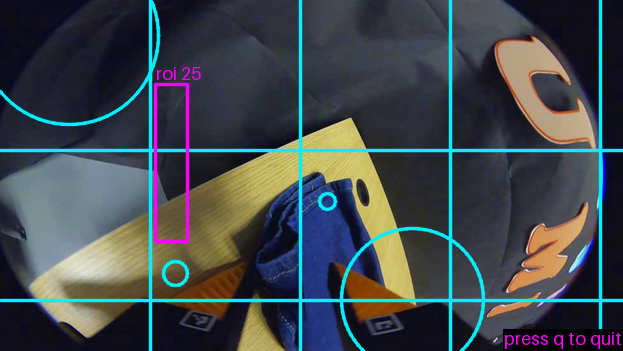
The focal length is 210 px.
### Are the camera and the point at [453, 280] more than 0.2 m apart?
yes

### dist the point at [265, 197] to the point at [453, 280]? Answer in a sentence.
I'd say 0.709 m.

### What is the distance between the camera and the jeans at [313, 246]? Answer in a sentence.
That's 0.178 m.

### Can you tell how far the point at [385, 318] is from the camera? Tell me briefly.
Around 0.058 m.

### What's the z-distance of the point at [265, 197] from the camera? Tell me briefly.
Estimated at 0.161 m.

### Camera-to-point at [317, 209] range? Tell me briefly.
Roughly 0.199 m.

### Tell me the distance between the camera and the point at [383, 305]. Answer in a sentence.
It's roughly 0.072 m from the lens.

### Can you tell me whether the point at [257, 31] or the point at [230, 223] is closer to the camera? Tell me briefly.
The point at [230, 223].

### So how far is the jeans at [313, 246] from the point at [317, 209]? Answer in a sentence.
They're about 0.042 m apart.

